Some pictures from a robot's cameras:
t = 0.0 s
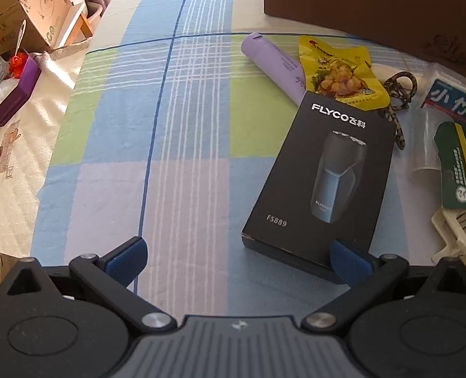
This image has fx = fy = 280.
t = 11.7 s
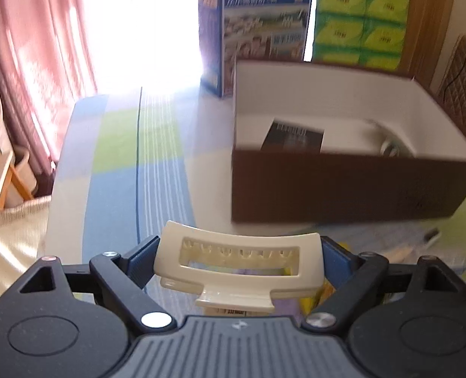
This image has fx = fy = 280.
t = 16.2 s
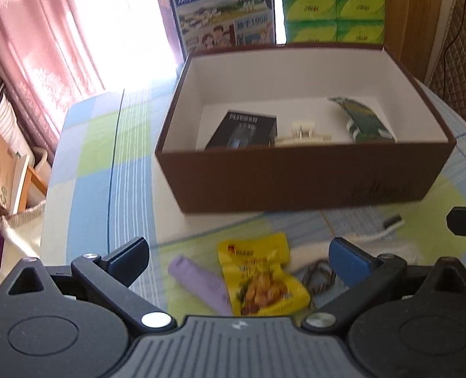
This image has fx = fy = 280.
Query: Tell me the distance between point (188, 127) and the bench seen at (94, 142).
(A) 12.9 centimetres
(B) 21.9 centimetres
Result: (B)
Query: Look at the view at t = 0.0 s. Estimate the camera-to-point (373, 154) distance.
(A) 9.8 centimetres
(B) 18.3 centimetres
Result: (B)
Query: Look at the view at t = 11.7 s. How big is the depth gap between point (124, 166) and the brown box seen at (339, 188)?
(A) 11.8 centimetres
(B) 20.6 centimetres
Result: (A)
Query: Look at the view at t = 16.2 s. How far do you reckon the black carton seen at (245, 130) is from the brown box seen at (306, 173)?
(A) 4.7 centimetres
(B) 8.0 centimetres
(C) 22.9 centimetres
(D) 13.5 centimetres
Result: (D)
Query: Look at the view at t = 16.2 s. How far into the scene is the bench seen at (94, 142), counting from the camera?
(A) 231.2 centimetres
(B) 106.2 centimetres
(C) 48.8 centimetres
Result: (C)
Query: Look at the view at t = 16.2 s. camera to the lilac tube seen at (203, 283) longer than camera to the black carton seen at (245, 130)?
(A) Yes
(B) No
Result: (B)
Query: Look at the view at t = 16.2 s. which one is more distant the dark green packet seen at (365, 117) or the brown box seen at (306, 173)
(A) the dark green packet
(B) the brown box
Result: (A)
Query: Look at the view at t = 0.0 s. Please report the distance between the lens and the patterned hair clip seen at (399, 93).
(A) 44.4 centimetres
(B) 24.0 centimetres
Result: (B)
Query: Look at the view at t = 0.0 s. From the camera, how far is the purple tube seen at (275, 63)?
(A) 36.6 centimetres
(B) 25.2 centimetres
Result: (B)
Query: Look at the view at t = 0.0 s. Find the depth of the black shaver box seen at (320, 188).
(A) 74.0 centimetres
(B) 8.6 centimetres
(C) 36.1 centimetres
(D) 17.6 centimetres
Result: (D)
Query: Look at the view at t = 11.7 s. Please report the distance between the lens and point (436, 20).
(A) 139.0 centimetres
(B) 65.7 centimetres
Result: (B)
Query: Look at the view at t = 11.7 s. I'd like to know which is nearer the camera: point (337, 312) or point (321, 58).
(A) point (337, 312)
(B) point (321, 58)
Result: (A)
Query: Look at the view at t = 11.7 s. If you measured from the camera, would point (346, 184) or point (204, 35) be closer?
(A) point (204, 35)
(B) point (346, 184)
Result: (B)
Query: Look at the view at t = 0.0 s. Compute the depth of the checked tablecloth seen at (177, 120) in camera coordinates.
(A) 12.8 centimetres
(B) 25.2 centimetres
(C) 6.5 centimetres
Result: (B)
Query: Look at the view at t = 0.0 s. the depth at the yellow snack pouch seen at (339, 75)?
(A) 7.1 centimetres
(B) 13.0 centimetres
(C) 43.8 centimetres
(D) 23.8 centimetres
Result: (D)
